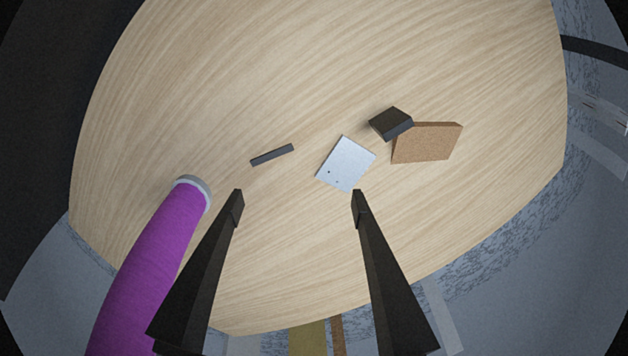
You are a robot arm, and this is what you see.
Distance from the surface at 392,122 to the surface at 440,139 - 13 cm
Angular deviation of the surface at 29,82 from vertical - 0 degrees
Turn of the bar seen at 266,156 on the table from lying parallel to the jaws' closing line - 22 degrees
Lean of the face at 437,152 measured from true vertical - 71 degrees
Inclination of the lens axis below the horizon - 59 degrees
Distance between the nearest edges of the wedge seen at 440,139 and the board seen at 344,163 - 3 cm
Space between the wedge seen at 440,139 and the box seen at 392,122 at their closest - 1 cm
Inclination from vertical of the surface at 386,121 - 0 degrees
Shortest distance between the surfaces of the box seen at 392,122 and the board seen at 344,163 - 3 cm
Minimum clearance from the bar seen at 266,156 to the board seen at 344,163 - 5 cm
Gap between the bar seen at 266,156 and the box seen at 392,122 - 13 cm
